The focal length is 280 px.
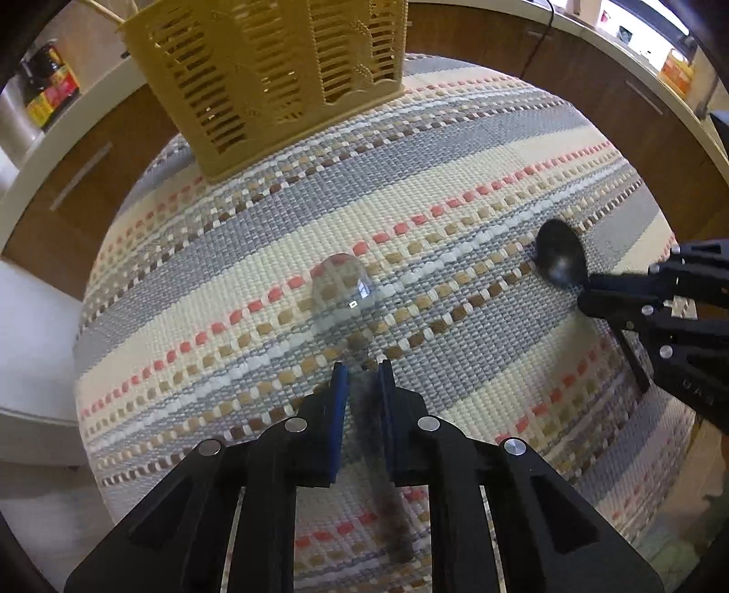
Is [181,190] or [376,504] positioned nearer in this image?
[376,504]

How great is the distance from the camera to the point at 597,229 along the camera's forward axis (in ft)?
0.50

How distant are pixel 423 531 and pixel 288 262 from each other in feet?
0.53

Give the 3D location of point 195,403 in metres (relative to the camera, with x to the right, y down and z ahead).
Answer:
(-0.093, 0.055, 0.127)

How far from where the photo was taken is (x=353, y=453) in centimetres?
11.8

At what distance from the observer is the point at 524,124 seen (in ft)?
0.60

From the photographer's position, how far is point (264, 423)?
0.405 ft

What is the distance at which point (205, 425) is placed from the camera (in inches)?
4.84

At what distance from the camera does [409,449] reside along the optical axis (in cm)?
7.3

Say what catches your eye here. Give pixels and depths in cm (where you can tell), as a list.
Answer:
- clear spoon (342, 292)
- yellow caddy (264, 78): 12.2 cm

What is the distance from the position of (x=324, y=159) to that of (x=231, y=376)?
14.7 centimetres

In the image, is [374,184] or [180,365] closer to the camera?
[180,365]

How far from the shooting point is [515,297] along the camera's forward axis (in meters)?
0.14

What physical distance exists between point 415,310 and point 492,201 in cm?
9.1

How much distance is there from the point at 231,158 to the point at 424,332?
17.2 centimetres

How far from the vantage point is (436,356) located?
13.1cm

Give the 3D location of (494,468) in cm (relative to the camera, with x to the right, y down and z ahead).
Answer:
(3.7, 4.7, 6.3)
